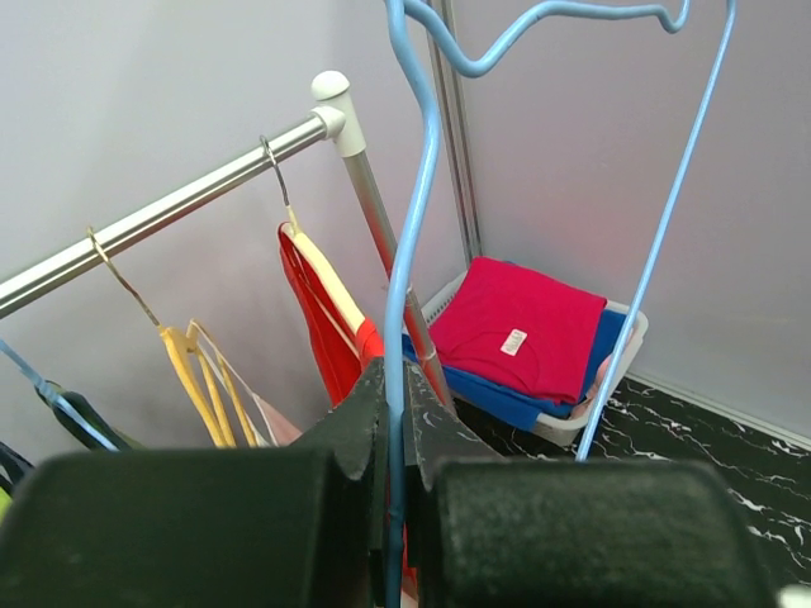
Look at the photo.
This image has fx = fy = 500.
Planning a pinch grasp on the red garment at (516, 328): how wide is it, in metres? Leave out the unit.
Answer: 0.243
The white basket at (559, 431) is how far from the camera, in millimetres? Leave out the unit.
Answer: 651
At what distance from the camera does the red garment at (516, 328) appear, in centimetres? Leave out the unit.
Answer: 78.2
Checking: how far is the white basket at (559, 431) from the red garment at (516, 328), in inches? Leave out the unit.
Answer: 7.3
